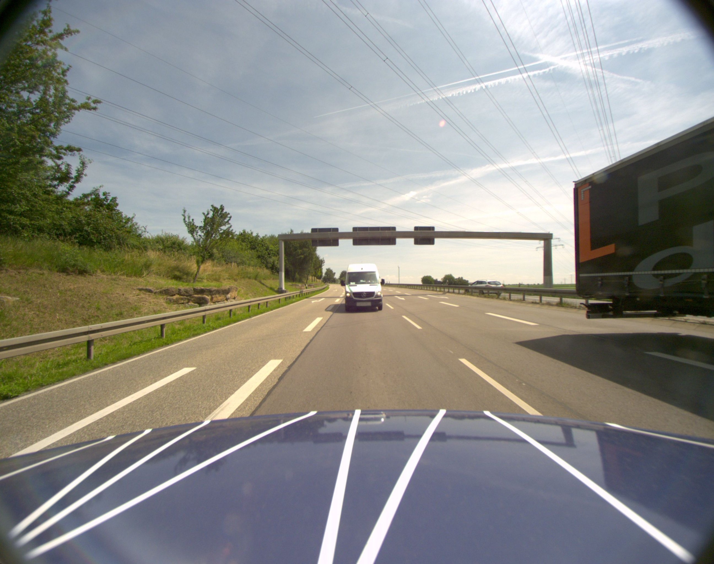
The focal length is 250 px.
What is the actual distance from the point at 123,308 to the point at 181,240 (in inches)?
478

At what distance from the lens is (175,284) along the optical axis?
41.7 feet

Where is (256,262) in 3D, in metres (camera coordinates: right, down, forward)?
(-11.86, -2.63, 29.07)

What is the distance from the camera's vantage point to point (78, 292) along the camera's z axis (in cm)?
877

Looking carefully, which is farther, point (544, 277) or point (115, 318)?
point (544, 277)

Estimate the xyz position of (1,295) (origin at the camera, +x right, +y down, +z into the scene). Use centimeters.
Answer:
(-971, 28, 681)

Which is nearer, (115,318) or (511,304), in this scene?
(115,318)

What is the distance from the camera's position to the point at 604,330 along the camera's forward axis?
7.39 m

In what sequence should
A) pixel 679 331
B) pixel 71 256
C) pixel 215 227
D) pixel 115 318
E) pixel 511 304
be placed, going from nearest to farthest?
pixel 679 331 < pixel 115 318 < pixel 71 256 < pixel 511 304 < pixel 215 227

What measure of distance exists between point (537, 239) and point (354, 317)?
2494cm

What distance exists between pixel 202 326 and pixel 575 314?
15.3 m

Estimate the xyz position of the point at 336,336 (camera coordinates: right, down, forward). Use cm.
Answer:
(-68, 157, 765)

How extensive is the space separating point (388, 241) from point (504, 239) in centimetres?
1241

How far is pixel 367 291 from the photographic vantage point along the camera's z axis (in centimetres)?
1288

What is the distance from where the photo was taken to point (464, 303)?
16.5 metres

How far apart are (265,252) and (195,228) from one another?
59.0 ft

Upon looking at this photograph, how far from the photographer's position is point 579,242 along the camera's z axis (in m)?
6.38

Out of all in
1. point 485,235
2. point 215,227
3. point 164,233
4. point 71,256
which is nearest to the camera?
point 71,256

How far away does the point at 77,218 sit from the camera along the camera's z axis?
446 inches

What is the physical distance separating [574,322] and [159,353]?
12846mm

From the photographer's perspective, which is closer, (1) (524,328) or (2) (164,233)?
(1) (524,328)

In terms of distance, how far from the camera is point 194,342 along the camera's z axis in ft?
25.1

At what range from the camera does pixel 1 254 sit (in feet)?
25.2
